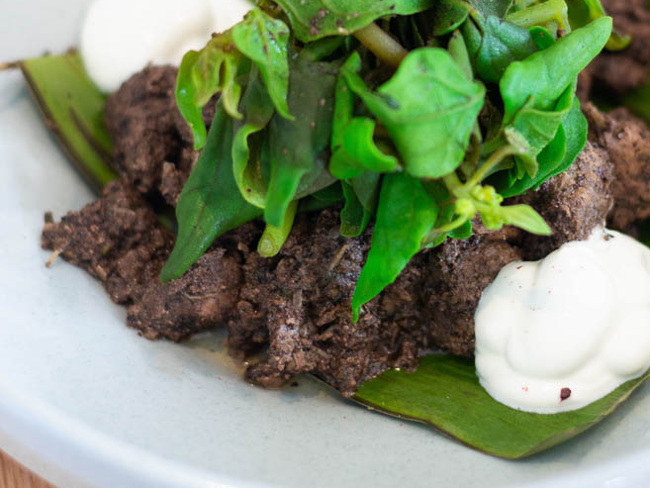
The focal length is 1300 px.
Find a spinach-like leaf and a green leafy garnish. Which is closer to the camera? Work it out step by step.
Spinach-like leaf: pixel (208, 201), depth ≈ 33.3 cm
Green leafy garnish: pixel (392, 85), depth ≈ 29.0 cm
Depths: 29.0 < 33.3
Closer: green leafy garnish
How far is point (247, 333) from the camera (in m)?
0.355
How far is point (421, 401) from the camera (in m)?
0.344
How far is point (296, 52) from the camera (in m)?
0.317
